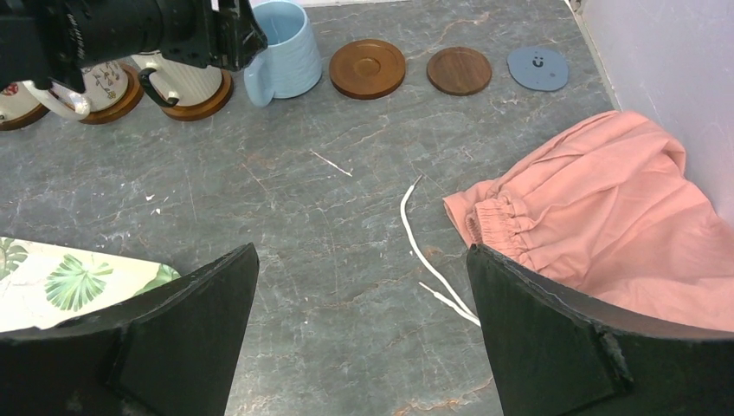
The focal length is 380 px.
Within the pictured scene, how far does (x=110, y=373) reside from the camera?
64mm

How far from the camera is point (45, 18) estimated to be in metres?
0.229

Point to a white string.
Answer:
(419, 252)

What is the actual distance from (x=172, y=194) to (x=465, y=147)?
0.372 metres

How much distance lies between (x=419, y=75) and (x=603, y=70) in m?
0.270

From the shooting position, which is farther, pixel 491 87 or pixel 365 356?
pixel 491 87

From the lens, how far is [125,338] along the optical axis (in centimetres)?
6.8

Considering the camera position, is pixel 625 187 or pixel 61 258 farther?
pixel 61 258

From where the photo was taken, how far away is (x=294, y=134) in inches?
19.56

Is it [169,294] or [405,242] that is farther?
[405,242]

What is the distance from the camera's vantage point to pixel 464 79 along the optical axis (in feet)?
1.692

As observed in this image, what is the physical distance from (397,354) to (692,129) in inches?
16.04

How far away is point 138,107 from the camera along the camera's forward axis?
537mm

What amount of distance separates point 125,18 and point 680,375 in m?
0.334

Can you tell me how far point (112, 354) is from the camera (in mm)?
64

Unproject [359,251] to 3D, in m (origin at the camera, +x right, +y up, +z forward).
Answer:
(-0.006, -0.047, 0.417)

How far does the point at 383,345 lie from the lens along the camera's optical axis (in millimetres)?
371

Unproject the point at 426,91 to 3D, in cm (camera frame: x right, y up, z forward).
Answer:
(8.5, 16.3, 51.7)
